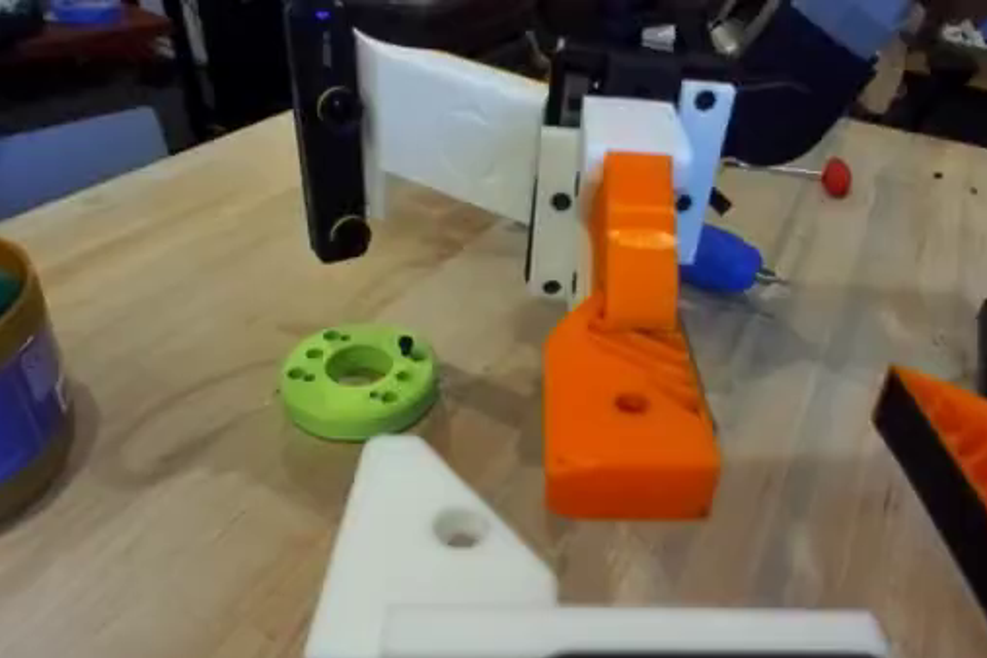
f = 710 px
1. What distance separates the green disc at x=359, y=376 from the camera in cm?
43.1 cm.
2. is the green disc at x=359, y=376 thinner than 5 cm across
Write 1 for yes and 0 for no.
0
